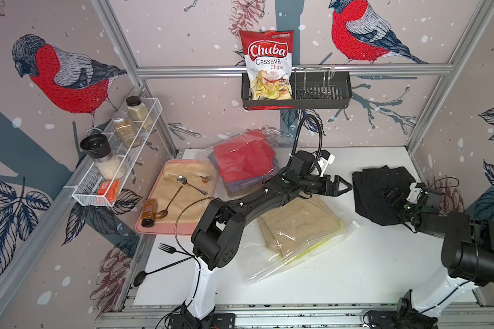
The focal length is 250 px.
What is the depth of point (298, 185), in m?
0.73
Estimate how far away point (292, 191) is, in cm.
69.3
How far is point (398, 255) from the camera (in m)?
0.89
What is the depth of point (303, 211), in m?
0.91
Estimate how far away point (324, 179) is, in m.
0.79
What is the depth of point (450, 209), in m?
1.00
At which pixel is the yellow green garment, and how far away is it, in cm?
(320, 242), 87.5 cm
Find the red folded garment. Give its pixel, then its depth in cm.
(250, 155), 106.6 cm
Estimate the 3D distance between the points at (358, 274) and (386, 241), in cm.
17.3
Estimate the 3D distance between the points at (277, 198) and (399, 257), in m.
0.55
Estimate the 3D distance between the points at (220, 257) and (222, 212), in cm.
10.0
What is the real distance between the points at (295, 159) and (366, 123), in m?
0.64
